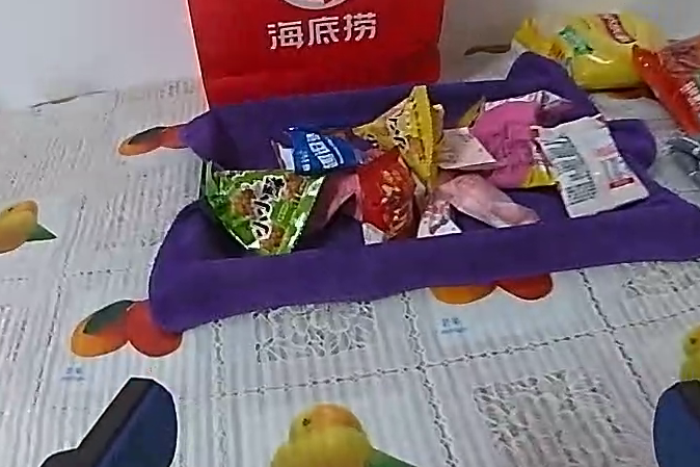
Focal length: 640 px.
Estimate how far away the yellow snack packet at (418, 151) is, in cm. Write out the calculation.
Physical size ≈ 5.7 cm
Edges: (389, 109), (436, 176)
Apparent size = √((436 - 389)² + (176 - 109)²) = 82 px
Distance from the camera = focal length × physical size / apparent size = 640 × 5.7 / 82 = 44.5 cm
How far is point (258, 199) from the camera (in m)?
0.42
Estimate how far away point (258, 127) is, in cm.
53.6
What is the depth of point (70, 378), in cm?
35.1
